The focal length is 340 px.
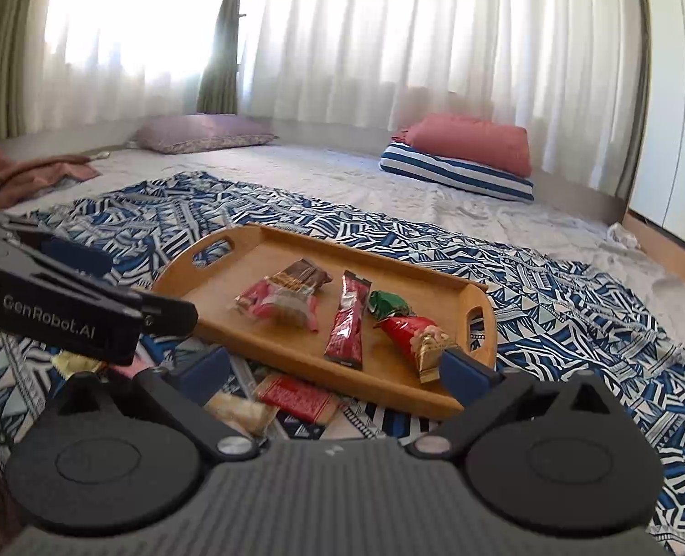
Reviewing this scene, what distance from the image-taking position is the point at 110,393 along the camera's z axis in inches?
2.65

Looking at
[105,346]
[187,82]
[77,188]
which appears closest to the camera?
[105,346]

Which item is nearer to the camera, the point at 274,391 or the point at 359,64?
the point at 274,391

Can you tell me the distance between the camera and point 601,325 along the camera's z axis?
0.416 m

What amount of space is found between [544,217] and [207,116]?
5.105 feet

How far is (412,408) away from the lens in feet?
0.836

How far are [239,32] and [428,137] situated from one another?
1.261m

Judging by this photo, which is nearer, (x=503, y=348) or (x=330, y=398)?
(x=330, y=398)

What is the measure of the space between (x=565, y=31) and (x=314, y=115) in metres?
1.433

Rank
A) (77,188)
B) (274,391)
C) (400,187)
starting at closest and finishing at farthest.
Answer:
1. (274,391)
2. (77,188)
3. (400,187)

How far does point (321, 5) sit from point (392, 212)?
4.691 feet

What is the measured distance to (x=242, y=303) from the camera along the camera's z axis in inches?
13.50

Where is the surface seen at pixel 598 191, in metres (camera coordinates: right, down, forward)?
(1.319, -0.428, 1.337)

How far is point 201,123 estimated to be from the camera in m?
1.354

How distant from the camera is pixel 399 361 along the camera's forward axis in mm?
311

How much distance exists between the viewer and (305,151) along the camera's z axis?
1537mm

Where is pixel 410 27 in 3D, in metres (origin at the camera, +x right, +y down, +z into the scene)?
(0.342, -1.225, 1.316)

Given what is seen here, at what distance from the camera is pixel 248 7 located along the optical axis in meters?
1.436

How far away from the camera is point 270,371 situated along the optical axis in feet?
0.926

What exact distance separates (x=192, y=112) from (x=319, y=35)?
79.6cm

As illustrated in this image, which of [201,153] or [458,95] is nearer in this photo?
[201,153]

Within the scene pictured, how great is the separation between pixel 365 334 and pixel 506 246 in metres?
0.496

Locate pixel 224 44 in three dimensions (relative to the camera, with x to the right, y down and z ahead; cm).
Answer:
(-62.8, -124.6, 142.0)
